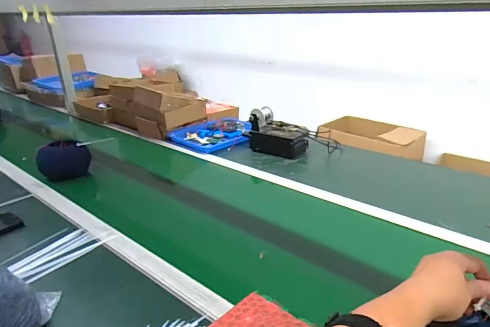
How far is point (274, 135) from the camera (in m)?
1.16
